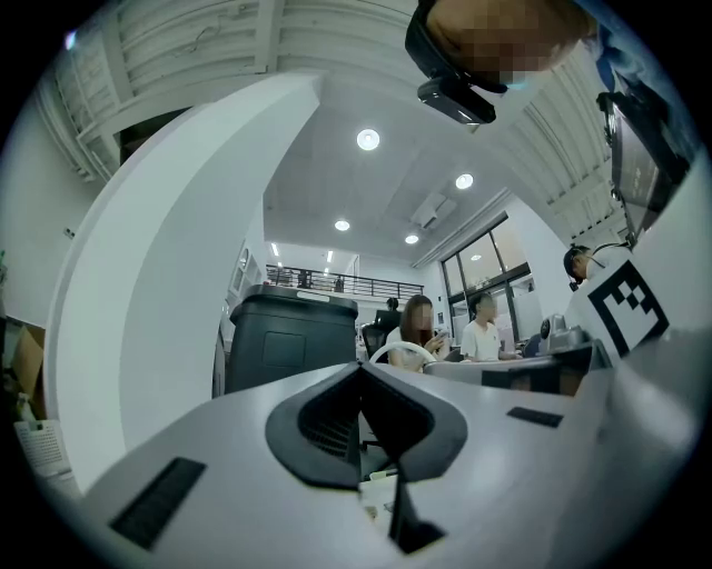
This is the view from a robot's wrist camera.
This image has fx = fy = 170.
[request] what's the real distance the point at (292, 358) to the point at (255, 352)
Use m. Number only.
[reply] 0.137
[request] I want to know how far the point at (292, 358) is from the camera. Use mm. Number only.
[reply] 584
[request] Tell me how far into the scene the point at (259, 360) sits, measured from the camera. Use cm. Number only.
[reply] 50.8
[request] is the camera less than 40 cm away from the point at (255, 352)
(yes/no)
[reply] No
